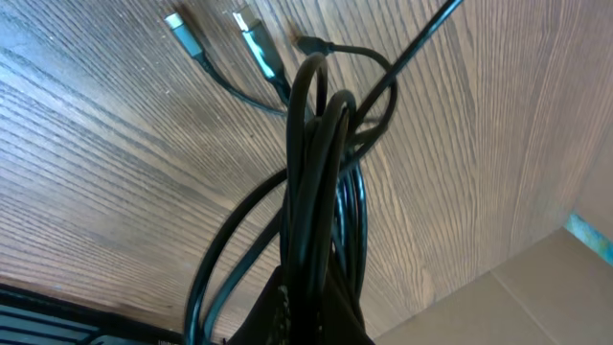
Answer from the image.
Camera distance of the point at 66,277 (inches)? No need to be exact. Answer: 12 inches
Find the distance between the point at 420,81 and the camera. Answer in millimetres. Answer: 306 millimetres
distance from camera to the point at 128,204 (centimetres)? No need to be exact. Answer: 28 centimetres
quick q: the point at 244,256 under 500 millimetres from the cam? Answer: yes
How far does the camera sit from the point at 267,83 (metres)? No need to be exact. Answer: 0.25 metres
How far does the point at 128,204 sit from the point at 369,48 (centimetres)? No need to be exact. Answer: 25 centimetres
